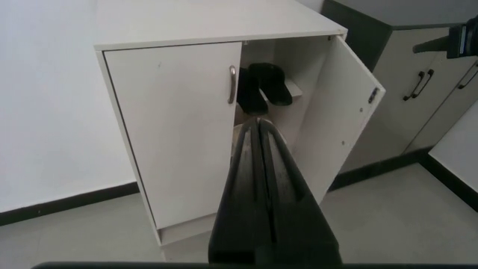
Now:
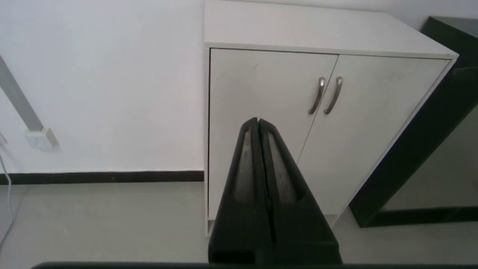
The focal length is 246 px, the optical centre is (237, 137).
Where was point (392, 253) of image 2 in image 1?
[337, 215]
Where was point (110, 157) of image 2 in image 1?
[30, 188]
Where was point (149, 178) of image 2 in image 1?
[86, 201]
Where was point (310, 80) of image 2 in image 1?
[222, 70]
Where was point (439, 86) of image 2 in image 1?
hidden
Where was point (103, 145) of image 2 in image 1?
[17, 177]
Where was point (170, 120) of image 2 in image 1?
[94, 135]
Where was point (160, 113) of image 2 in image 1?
[80, 129]
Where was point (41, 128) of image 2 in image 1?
out of view
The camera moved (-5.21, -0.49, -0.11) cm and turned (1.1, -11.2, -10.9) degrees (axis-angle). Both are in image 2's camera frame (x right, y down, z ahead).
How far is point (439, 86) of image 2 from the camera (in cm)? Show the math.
In image 1: hidden, so can't triangulate
Depth by eye ≈ 62.3 cm
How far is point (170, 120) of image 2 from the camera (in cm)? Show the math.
In image 1: (94, 135)
Lens distortion: small
With the camera's turn undone = (94, 135) rotated by (-1.1, 11.2, 10.9) degrees = (154, 119)
Shift in x = 154 − 170 = -16 px
Pixels from centre = 154 − 237 = -83 px
Depth = (focal length × move right − pixels from centre × move ahead) ÷ shift = (246 × (-5.21) − (-83) × (-0.11)) ÷ (-16) = (-1281.66 − 9.13) ÷ (-16) = -1290.79 ÷ (-16) = 80.7 cm
